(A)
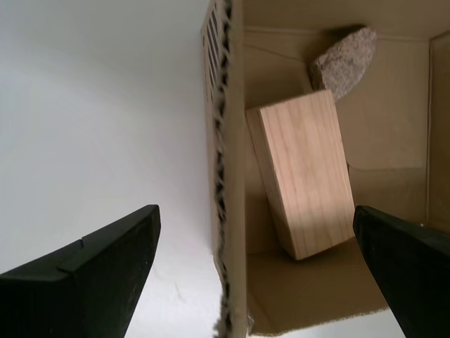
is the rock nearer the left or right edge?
Right
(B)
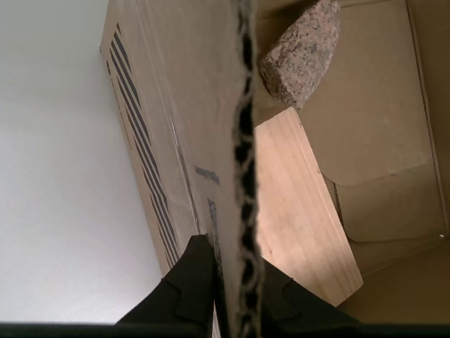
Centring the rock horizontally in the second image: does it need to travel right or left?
Left
